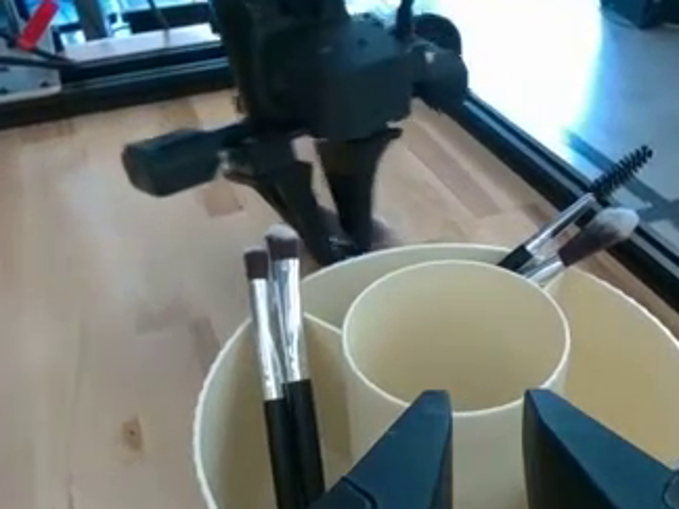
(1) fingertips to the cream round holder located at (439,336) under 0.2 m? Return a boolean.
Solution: True
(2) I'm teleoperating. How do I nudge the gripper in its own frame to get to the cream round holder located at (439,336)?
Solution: Left 0.009 m, down 0.033 m, forward 0.112 m
